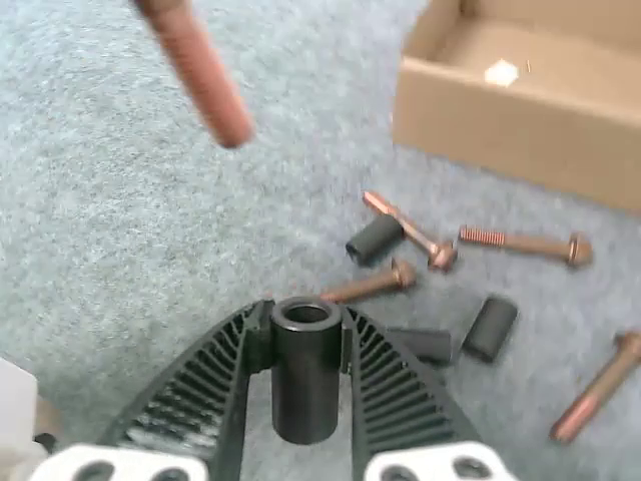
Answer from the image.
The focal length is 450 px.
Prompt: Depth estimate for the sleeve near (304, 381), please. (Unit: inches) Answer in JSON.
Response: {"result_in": 4.9}

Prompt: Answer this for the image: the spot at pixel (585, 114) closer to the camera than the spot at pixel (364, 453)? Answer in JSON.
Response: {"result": false}

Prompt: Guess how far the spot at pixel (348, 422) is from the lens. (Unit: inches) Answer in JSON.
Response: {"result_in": 9.0}

